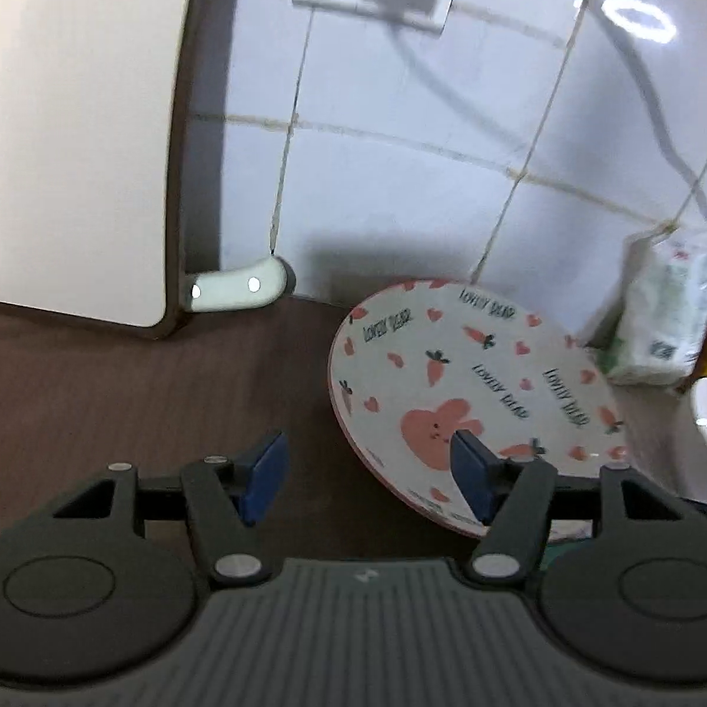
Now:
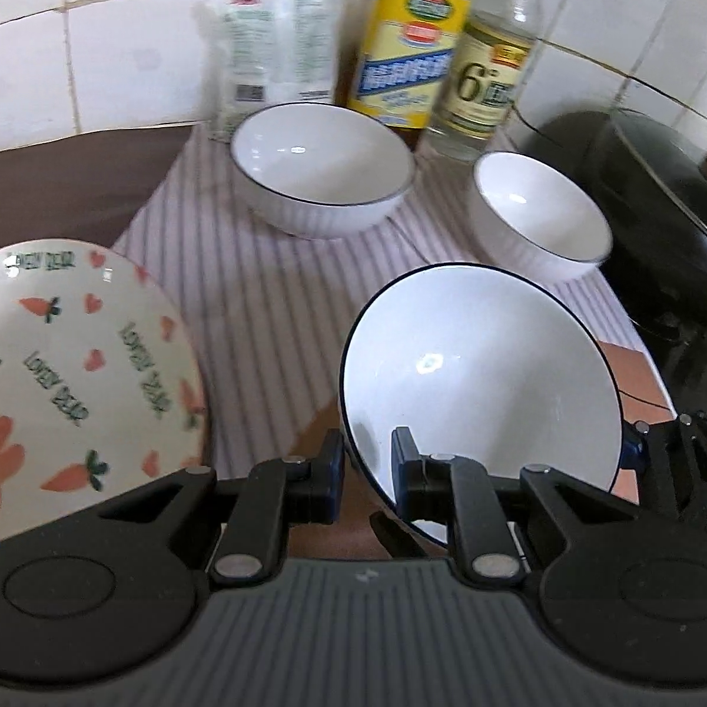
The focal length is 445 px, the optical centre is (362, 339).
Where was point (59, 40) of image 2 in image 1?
[493, 208]
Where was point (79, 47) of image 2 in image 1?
[511, 229]
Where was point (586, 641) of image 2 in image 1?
on the gripper
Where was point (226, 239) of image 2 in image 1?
hidden
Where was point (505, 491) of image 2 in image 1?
on the gripper
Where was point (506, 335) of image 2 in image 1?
out of view
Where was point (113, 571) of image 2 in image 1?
on the gripper
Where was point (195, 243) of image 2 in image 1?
hidden
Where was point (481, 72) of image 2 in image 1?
out of view
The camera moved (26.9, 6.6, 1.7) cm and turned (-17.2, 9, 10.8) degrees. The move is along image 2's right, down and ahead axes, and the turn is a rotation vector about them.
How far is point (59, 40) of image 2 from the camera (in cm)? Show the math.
Same point in image 1: (493, 208)
Lens distortion: too large to triangulate
Estimated depth ≈ 23.2 cm
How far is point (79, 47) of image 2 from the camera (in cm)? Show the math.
Same point in image 1: (511, 229)
Lens distortion: too large to triangulate
Estimated depth ≈ 24.8 cm
